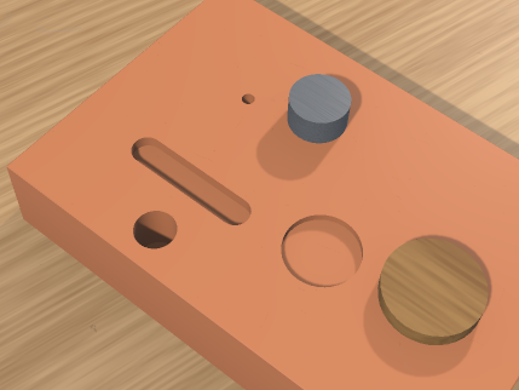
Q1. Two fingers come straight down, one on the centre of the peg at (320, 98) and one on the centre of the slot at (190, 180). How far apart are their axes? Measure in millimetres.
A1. 57 mm

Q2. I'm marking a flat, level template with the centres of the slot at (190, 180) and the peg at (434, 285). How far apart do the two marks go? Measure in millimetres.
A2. 98 mm

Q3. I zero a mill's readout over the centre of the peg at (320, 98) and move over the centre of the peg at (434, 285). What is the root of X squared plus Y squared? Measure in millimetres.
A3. 85 mm

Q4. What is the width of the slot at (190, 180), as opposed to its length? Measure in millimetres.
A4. 12 mm

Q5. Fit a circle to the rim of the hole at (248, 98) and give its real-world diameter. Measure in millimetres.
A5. 5 mm

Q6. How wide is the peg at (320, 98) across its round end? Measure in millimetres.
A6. 24 mm

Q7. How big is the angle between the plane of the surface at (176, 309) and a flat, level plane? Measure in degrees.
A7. 90 degrees

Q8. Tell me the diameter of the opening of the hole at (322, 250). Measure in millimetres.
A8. 30 mm

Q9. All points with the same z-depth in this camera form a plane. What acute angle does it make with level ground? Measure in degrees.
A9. 33 degrees

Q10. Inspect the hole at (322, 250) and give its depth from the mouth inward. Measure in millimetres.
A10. 3 mm

